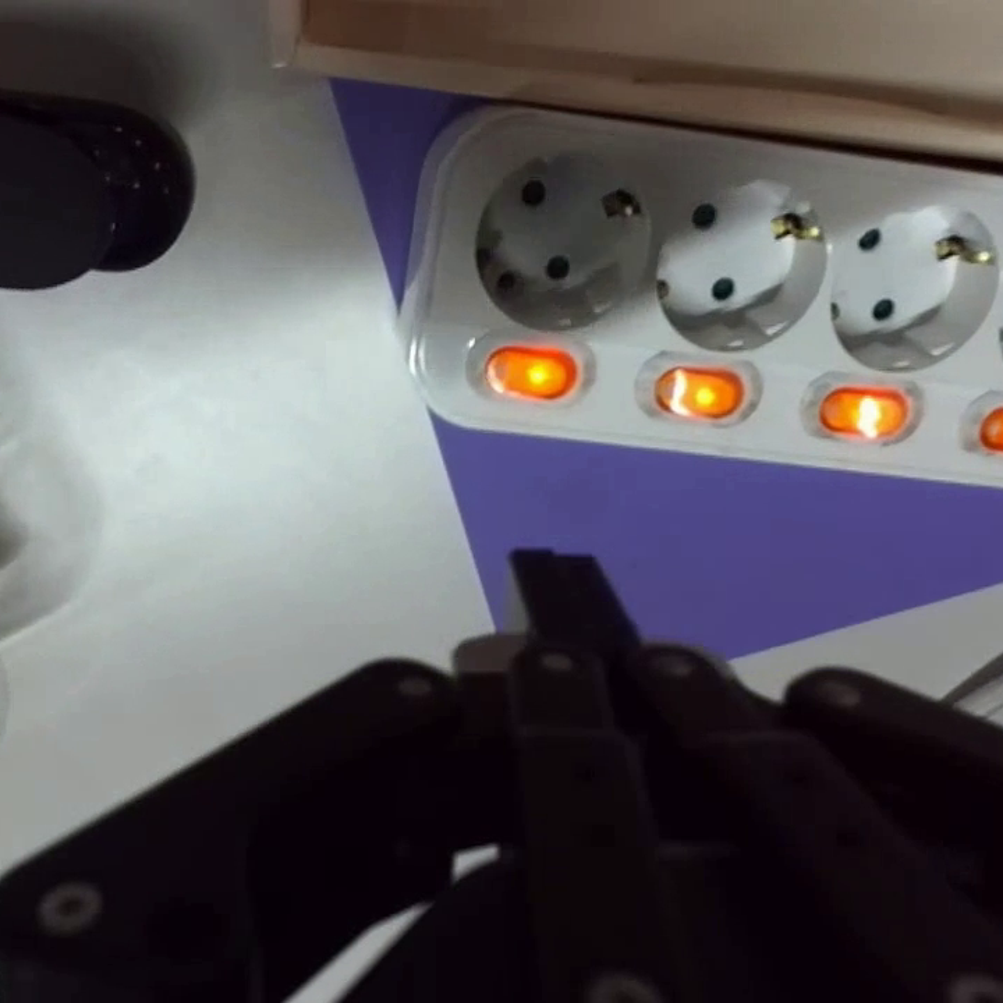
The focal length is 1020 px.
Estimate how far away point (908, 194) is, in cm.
22.9
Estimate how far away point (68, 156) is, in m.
0.21
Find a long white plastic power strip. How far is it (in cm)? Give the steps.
Location: (694, 290)
Edges: (825, 465), (861, 157)
Apparent size = √((861 - 825)² + (465 - 157)²) = 310 px
Actual size ≈ 7.4 cm
Depth = focal length · actual size / apparent size = 1020 · 7.4 / 310 = 24.3 cm
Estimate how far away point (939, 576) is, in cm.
31.8
